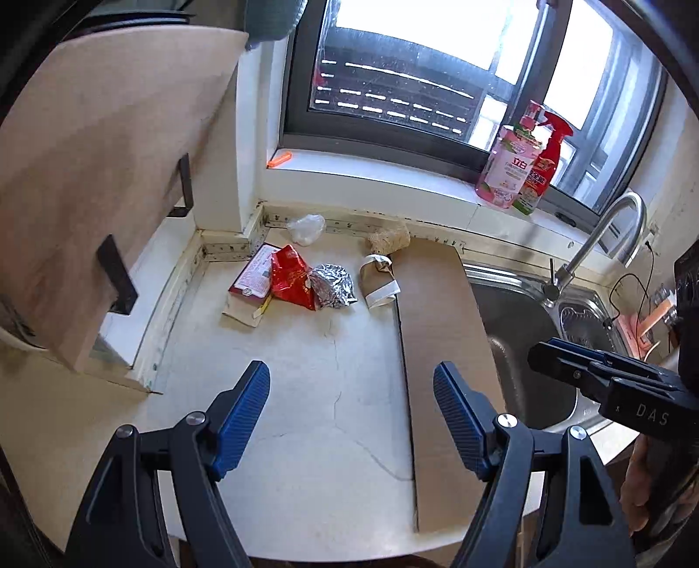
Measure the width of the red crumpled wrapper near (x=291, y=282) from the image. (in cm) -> 5.5 cm
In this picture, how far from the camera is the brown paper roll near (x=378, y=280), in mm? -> 427 mm
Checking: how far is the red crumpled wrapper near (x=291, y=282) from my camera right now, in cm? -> 36.3 cm
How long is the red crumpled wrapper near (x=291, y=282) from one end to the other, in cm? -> 8.6 cm
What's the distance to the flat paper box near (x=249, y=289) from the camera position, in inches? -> 14.5 in
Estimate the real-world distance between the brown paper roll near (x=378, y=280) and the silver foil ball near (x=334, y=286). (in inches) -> 3.3 in
